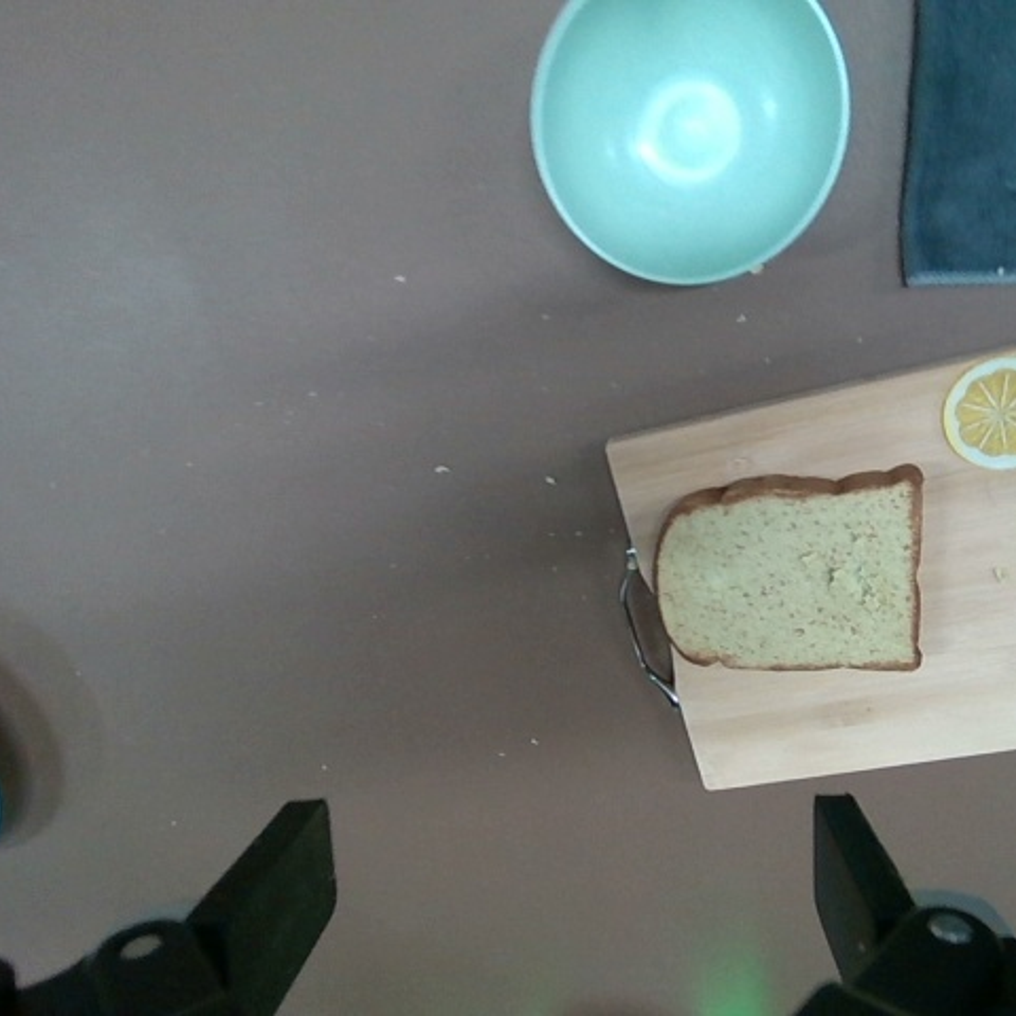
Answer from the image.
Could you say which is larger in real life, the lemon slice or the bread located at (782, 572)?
The bread

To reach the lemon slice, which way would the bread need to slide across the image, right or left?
Right

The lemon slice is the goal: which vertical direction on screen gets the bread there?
Up

